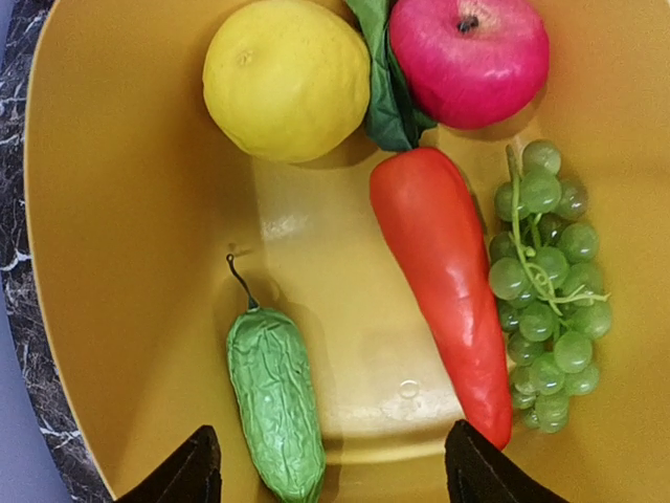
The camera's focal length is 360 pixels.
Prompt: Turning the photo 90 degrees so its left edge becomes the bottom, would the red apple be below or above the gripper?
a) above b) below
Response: a) above

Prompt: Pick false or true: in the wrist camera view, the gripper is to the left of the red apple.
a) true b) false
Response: a) true

